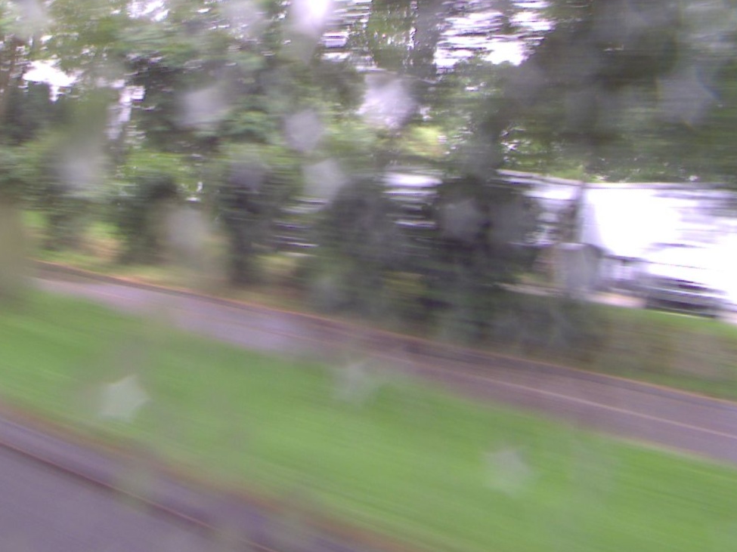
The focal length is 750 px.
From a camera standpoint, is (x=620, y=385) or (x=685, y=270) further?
(x=685, y=270)

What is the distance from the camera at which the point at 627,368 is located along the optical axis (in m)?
11.4

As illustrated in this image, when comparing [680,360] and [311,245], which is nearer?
[680,360]

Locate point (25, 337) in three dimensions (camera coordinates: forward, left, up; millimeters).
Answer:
(6974, 3352, -590)

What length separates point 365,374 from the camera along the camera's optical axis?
7653 mm

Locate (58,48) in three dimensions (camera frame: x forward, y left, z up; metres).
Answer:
(12.90, 5.66, 4.00)

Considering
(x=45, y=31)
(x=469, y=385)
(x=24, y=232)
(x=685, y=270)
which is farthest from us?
(x=24, y=232)

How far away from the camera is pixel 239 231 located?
14102mm

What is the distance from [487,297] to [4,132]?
21133 mm

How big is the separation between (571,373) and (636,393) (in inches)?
36.3

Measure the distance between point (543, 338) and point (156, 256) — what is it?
8521mm

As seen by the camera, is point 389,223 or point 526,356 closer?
point 526,356

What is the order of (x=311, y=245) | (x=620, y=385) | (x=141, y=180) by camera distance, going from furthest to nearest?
(x=141, y=180) → (x=311, y=245) → (x=620, y=385)

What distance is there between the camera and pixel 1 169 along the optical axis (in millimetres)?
18004

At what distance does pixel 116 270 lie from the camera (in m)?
15.5

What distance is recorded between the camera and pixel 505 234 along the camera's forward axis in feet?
39.6

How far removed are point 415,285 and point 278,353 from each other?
4891mm

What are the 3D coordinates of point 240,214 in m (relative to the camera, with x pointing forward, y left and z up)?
(14.47, 2.53, 1.16)

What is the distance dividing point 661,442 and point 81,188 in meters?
13.7

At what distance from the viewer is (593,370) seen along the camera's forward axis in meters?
11.1

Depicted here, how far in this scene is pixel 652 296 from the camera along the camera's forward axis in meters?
14.7

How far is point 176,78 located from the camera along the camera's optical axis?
2893 cm

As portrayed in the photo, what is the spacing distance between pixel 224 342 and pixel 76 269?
344 inches
